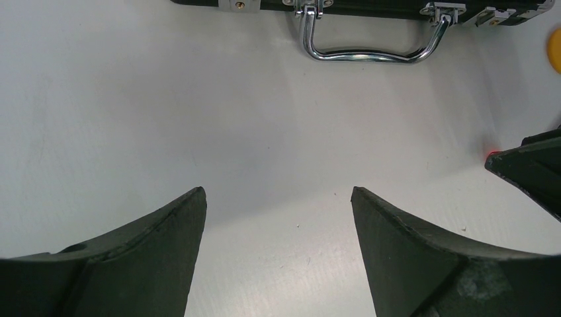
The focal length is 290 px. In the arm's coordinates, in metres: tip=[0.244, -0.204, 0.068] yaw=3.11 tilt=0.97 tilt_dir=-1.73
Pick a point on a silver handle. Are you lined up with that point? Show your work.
Silver handle: pixel (444, 14)
Going straight down, the gripper lands at: (263, 190)
Offset right in the picture ≈ 0.131 m
Offset up in the picture ≈ 0.130 m
Picture right, in the arm's axes = (cos(yaw), sin(yaw)) = (cos(3.11), sin(3.11)) = (-1.000, 0.032)
Picture up, in the arm's axes = (-sin(yaw), cos(yaw)) = (-0.032, -1.000)
Move = offset right × picture right + offset up × picture up = 0.131 × (-1.000, 0.032) + 0.130 × (-0.032, -1.000) = (-0.135, -0.126) m
New position = tip + move = (0.244, -0.204) + (-0.135, -0.126) = (0.109, -0.330) m
Length of the move = √((-0.135)² + (-0.126)²) = 0.185 m
Lined up (within 0.02 m)? 0.185 ≥ 0.02, so no
